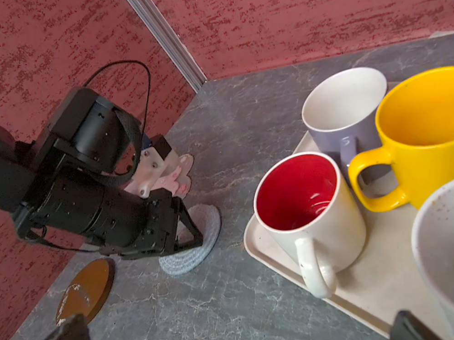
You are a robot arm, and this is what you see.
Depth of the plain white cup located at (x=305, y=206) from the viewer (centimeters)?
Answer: approximately 32.7 centimeters
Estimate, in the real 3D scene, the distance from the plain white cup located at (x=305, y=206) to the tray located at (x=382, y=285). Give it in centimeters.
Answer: approximately 9.8 centimeters
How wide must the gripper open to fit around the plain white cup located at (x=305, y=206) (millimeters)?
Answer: approximately 73 millimeters
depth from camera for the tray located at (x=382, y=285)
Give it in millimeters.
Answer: approximately 264 millimeters
